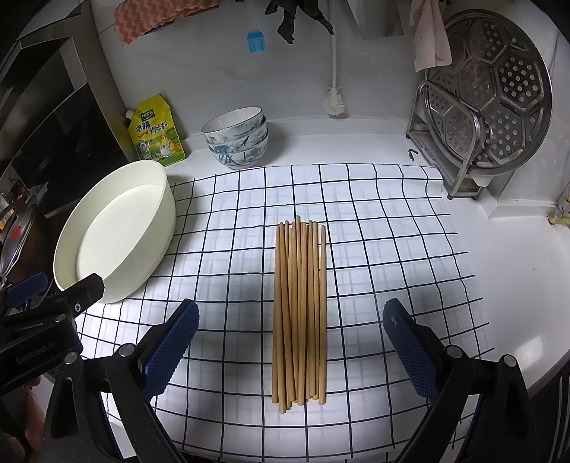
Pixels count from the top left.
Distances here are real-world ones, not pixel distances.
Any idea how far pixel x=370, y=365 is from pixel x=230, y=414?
roughly 17.1 cm
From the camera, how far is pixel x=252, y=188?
39.0 cm or so.
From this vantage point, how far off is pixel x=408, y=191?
Somewhere near 35.3 cm.
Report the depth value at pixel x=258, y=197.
Its depth is about 38.1 cm.
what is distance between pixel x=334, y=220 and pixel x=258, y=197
roughly 13.2 cm
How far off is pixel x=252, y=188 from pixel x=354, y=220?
It comes to 18.1 cm.
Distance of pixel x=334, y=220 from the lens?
I'd say 33.9 cm.
